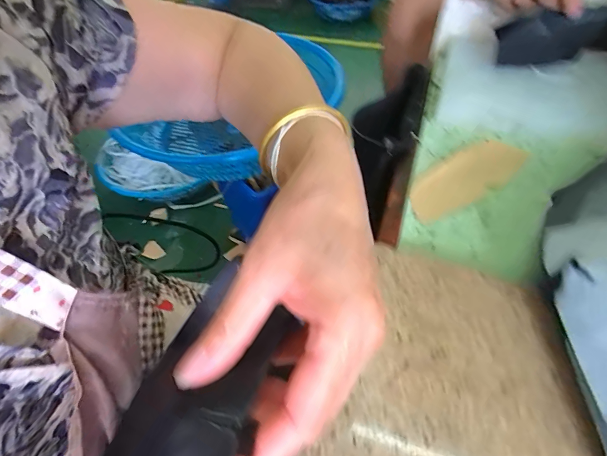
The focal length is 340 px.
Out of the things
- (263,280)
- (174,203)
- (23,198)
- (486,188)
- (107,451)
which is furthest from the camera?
(174,203)

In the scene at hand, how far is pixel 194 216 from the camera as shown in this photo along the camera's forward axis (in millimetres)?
1299

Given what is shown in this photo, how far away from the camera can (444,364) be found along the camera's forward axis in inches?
8.94

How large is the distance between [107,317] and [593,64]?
0.611 meters

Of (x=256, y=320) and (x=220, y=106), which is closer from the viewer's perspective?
(x=256, y=320)

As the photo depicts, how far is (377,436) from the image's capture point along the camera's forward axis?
20.3cm

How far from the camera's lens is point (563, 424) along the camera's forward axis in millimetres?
203

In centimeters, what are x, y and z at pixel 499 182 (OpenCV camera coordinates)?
(19.9, -4.6, 34.5)

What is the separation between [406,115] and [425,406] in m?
0.360

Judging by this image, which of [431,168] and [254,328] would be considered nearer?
[254,328]

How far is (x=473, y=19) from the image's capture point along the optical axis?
457 mm

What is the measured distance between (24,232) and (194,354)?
0.117 metres

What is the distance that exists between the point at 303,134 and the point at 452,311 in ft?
0.556

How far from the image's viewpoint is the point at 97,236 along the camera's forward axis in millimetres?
212

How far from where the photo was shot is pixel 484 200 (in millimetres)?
340

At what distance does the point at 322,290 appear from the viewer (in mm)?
127

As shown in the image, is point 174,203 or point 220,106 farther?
point 174,203

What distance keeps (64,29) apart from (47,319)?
0.155 meters

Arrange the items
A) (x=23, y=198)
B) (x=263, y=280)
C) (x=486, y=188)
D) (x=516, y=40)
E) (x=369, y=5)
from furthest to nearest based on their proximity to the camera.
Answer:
(x=369, y=5), (x=516, y=40), (x=486, y=188), (x=23, y=198), (x=263, y=280)

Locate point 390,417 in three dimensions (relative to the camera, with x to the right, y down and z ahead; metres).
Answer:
(0.054, 0.117, 0.210)

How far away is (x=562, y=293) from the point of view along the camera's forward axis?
21.6 cm

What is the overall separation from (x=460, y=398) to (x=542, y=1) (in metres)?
0.448

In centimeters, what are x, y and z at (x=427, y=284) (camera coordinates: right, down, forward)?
(9.7, 4.4, 26.5)
